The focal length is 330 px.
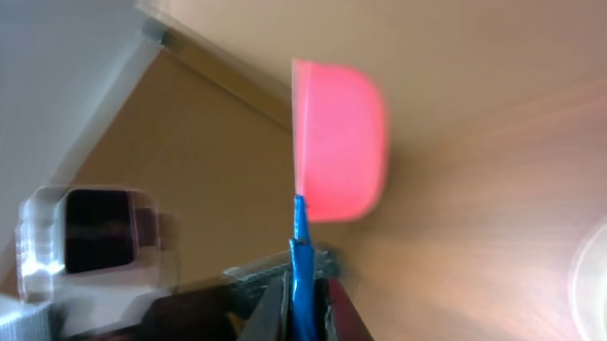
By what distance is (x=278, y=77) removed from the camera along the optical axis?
0.89 m

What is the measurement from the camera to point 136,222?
17.0cm

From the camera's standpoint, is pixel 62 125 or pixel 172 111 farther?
pixel 62 125

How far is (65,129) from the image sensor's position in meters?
1.14

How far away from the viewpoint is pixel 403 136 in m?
0.87

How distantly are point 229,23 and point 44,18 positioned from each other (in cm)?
87.1

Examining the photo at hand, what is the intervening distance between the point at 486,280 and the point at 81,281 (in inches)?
20.25

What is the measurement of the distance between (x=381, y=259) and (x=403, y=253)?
0.07 m

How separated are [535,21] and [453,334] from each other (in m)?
0.46

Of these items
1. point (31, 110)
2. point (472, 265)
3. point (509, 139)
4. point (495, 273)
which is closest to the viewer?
point (495, 273)

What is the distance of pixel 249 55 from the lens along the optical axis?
845mm

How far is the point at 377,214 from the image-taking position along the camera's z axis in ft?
2.93

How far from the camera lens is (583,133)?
465 millimetres

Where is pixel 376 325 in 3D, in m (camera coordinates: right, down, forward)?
(0.147, 0.312, 0.656)

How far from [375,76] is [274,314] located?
696 mm

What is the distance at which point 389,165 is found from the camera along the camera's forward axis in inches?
38.58

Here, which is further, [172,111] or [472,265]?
[172,111]

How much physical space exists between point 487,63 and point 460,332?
426 mm

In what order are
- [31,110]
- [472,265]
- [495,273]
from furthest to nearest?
[31,110] → [472,265] → [495,273]

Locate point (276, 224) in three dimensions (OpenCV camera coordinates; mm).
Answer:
(-71, 142, 865)

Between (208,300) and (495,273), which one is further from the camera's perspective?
(495,273)

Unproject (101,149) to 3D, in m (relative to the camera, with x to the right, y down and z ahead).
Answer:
(-0.480, -0.050, 0.785)

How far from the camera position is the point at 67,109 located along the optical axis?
3.771ft
